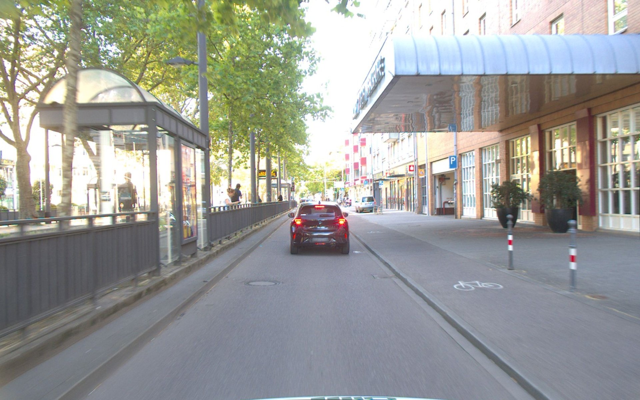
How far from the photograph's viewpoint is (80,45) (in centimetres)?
647

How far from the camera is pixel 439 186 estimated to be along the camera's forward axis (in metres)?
41.8

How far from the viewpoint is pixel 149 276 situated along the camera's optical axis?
27.3 ft

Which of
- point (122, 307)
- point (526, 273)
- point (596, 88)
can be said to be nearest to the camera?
point (122, 307)

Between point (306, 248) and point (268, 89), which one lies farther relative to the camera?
point (268, 89)

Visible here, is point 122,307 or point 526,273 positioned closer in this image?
point 122,307

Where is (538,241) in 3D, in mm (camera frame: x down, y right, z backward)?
(1312, 6615, -16724)

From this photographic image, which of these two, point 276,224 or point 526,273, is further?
point 276,224

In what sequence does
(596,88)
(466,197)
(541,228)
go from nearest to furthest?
(596,88) < (541,228) < (466,197)

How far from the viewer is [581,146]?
18836 millimetres

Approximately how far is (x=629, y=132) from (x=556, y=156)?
16.7 feet

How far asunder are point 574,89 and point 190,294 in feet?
43.5

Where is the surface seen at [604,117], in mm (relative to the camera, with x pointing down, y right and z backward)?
(-2548, 9420, -18169)

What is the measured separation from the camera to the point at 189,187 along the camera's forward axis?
10496mm

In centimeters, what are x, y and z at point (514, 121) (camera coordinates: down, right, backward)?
(-332, 876, -2497)

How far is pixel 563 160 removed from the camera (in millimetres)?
22775

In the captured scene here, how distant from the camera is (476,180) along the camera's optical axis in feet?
100

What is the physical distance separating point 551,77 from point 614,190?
17.6 feet

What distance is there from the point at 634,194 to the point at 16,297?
17022 mm

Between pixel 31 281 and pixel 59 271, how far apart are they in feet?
1.49

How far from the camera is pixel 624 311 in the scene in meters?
6.90

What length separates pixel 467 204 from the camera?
33.1m

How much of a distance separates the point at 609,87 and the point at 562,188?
3550 mm
